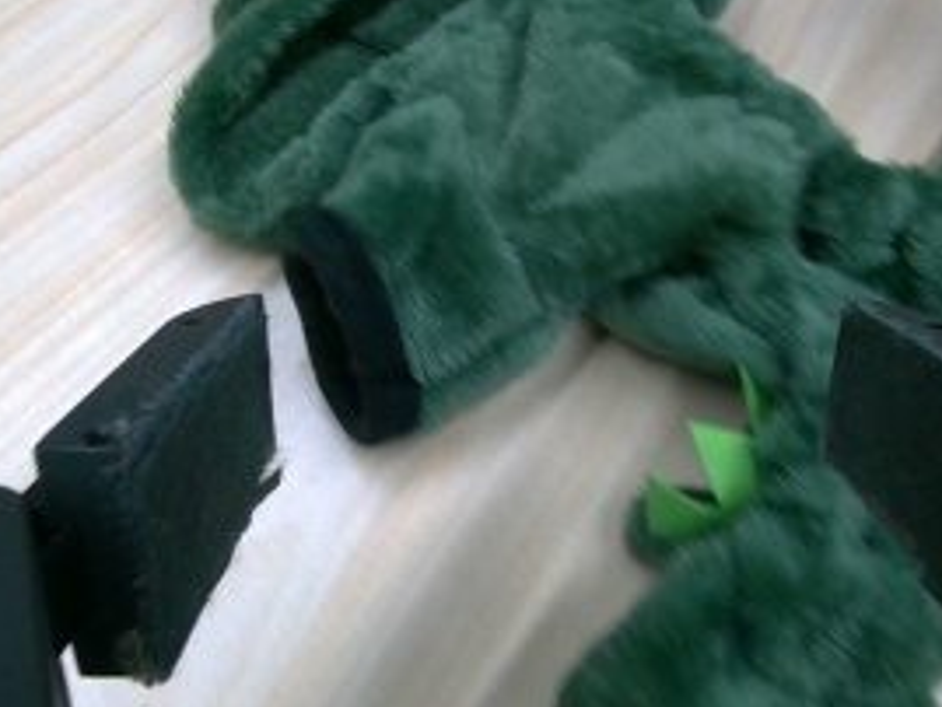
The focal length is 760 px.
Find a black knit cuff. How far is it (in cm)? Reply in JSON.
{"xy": [351, 330], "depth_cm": 14.9}
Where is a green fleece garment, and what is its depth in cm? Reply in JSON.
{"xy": [481, 127], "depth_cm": 17.0}
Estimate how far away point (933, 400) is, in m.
0.079
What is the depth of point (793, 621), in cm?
13.4
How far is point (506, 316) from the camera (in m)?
0.160
